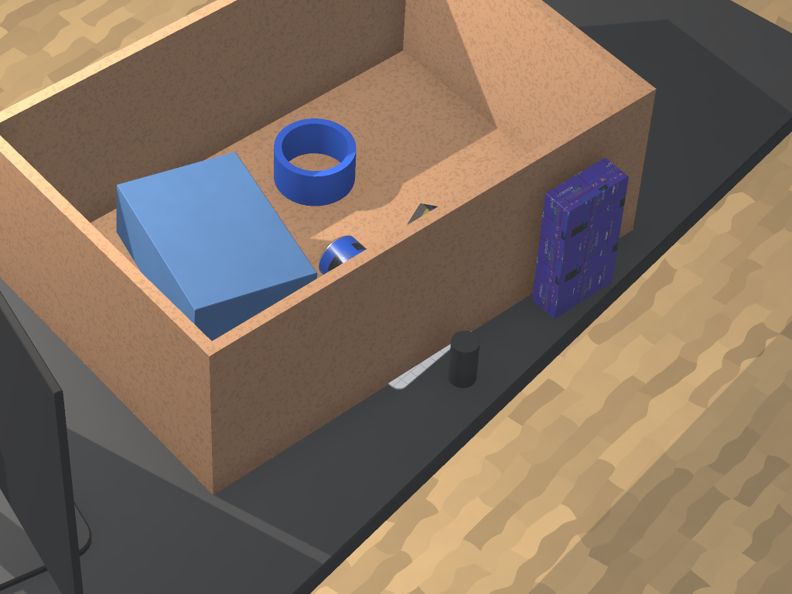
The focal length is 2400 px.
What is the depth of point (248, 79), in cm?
273.4
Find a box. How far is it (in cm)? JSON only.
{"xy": [210, 242], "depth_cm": 251.3}
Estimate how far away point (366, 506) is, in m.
2.455
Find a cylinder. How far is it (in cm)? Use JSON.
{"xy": [463, 359], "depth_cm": 252.8}
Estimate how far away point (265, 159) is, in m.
2.776
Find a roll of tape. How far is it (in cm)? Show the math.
Pixel: (316, 142)
Opposite edges: (315, 118), (315, 206)
Size in the image = 206 - 118 = 88 px
Physical size ≈ 10.5 cm
Depth = focal length * physical size / size in the image = 2400 * 10.5 / 88 = 286.4 cm
